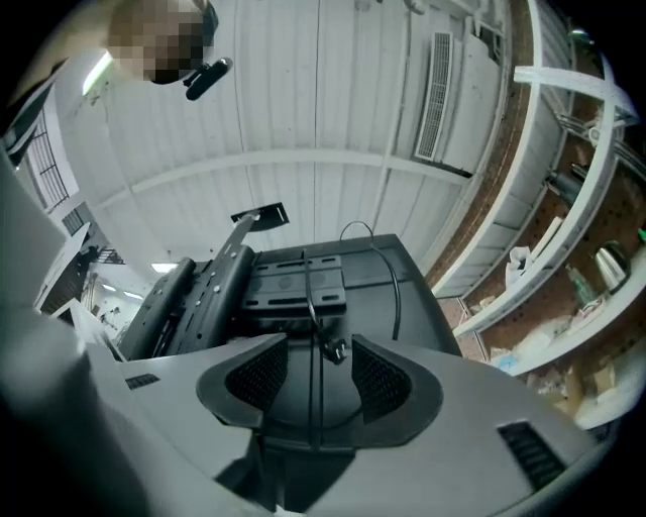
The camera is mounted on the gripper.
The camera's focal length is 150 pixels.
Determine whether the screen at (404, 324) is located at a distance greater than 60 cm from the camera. No.
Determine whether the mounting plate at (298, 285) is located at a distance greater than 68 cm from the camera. No.
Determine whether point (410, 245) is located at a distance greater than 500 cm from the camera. No.
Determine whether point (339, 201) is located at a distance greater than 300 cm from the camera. No.
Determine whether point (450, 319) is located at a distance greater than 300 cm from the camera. No.
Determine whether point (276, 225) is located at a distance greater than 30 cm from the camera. Yes.
